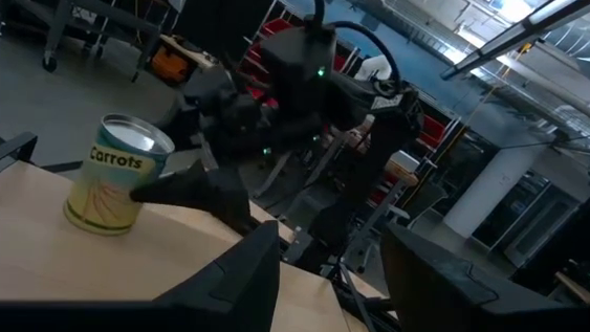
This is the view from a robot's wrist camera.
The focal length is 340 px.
The fingertips would draw even with the single can seen at <114, 189> after a forward move of 19.5 cm.
To line up with the single can seen at <114, 189>, the gripper must shift left.
